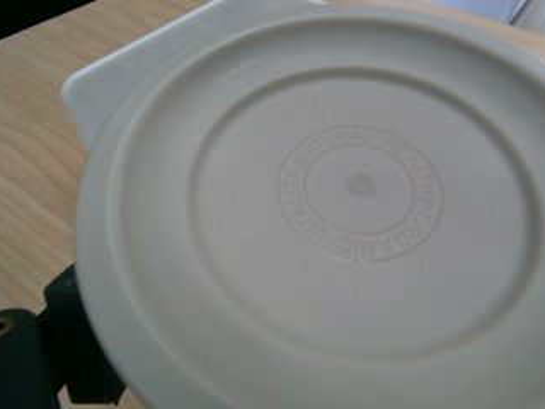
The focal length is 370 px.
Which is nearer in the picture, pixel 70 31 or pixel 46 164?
pixel 46 164

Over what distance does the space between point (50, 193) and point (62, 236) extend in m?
0.038

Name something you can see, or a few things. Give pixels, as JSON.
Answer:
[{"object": "round cream plate", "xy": [358, 205]}]

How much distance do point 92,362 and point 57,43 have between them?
387 mm

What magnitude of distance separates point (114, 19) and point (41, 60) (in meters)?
0.087

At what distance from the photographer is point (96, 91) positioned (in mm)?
162

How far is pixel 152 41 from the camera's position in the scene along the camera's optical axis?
0.567ft

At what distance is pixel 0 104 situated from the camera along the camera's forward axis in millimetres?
306

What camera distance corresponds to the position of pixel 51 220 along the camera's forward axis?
0.756ft

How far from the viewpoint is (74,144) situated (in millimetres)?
272

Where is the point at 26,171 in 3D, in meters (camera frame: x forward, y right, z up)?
(0.258, -0.163, 0.022)

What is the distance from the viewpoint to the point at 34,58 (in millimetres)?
347

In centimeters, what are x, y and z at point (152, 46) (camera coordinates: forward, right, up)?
(17.3, -5.4, 7.2)

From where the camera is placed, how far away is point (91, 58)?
1.121 ft

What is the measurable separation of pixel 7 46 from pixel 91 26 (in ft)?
0.245

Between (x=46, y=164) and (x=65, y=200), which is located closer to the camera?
(x=65, y=200)

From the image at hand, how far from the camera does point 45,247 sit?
8.58 inches
